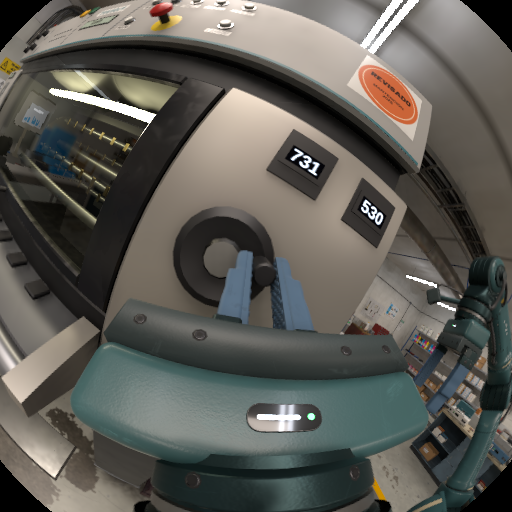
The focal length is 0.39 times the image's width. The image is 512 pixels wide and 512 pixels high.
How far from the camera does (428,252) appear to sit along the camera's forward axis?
216.3 centimetres

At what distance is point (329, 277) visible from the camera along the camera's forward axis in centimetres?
20.5

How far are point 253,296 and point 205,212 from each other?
83 millimetres

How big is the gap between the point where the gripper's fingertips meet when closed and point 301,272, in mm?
67

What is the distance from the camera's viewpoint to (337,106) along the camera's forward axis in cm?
19.1

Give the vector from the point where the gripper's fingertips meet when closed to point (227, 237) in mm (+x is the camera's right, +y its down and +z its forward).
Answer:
(-28, -23, 12)

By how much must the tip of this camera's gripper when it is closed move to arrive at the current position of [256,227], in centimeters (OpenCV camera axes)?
(-0.4, -3.1, 0.9)

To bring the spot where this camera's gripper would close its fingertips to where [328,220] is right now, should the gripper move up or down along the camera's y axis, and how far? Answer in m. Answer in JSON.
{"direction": "up", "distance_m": 0.045}

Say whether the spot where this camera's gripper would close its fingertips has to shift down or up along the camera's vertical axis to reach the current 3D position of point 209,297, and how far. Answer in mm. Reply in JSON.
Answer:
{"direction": "down", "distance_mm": 28}

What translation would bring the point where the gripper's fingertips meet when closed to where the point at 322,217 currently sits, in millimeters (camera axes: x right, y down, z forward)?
(66, -48, 44)

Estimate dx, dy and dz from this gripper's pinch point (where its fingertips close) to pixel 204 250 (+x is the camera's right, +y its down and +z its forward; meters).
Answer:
(-0.048, -0.012, 0.011)

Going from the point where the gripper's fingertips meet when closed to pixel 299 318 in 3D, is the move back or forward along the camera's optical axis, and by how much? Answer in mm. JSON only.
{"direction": "back", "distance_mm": 63}

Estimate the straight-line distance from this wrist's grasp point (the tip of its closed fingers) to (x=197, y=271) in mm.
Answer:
57

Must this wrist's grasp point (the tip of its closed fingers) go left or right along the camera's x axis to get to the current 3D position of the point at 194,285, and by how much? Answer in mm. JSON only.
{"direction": "left", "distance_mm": 57}

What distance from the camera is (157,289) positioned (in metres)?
0.197

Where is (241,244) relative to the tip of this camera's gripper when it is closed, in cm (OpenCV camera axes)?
(-1.6, -1.7, 1.3)

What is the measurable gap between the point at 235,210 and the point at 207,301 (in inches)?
3.24

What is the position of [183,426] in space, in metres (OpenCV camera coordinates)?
(-0.016, 0.037, 0.029)

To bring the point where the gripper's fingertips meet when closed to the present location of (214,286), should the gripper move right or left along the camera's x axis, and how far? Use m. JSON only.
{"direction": "left", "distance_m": 0.040}

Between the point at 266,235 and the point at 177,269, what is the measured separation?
0.083 m
